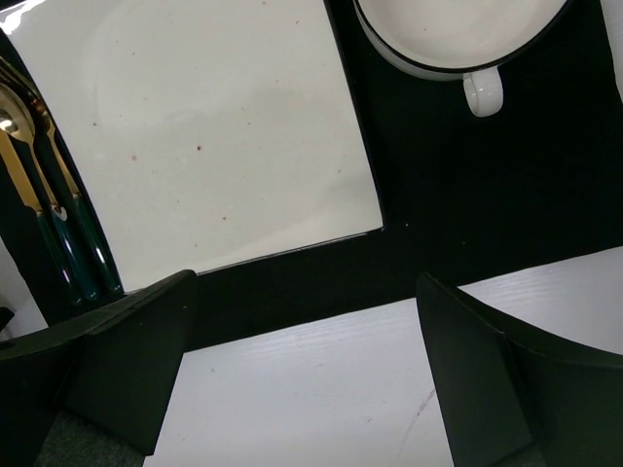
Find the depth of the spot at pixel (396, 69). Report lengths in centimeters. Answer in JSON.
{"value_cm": 23.1}
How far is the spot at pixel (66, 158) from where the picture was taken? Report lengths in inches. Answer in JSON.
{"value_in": 11.6}
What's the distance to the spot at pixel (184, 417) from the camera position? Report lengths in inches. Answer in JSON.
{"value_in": 14.2}
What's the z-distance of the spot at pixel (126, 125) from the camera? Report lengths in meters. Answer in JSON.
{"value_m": 0.272}
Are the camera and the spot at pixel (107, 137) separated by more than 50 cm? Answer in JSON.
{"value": false}
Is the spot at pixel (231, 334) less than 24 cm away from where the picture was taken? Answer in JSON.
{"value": false}
